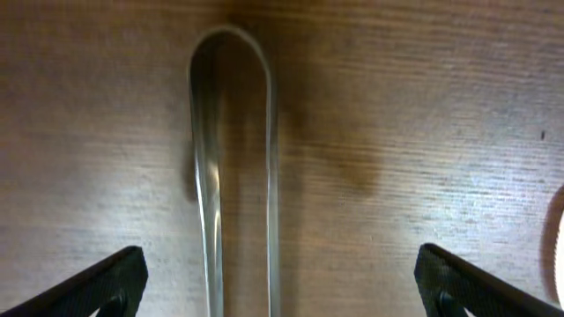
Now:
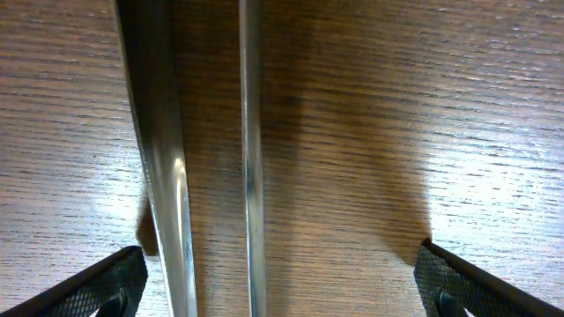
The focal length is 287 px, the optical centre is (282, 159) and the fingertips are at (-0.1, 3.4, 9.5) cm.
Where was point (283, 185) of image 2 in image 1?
[290, 209]
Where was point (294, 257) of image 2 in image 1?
[300, 265]
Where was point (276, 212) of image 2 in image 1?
[286, 230]
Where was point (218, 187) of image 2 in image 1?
[245, 212]
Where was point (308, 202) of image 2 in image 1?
[311, 222]
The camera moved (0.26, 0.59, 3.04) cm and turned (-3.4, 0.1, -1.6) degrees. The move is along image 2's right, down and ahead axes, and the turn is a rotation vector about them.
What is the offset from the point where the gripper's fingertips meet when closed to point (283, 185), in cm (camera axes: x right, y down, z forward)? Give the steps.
Match in image 1: (290, 209)
Lens distortion: small
Corrected for the turn = (290, 209) rotated by (3.4, -0.1, 1.6) degrees = (288, 192)
Disparity in y = 192 - 185 = 7 px, too small to triangulate
Depth ≈ 8.3 cm
Right of the camera = (x - centre x) × depth / focal length = (283 - 282) × 8.3 / 287 = 0.0 cm
Down from the camera = (y - centre y) × depth / focal length = (185 - 159) × 8.3 / 287 = 0.8 cm
From the fingertips = (right, down, depth) - fingertips = (0.0, 0.8, 8.3) - (-0.1, 3.4, 9.5) = (0.1, -2.6, -1.2) cm
Between the fingers? no
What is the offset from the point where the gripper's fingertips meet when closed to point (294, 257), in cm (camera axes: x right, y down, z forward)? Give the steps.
Match in image 1: (300, 265)
Lens distortion: small, but the parallax is too slight for a reliable depth
Depth ≈ 9.8 cm
Right of the camera = (x - centre x) × depth / focal length = (294 - 282) × 9.8 / 287 = 0.4 cm
Down from the camera = (y - centre y) × depth / focal length = (257 - 159) × 9.8 / 287 = 3.3 cm
From the fingertips = (right, down, depth) - fingertips = (0.4, 3.3, 9.8) - (-0.1, 3.4, 9.5) = (0.5, -0.1, 0.3) cm
Between the fingers? yes
